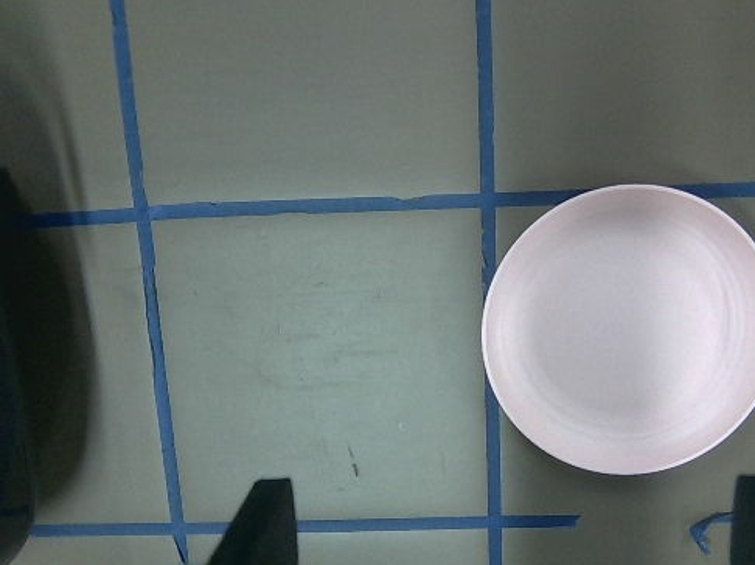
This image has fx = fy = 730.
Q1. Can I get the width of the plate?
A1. Just about 0.200 m.

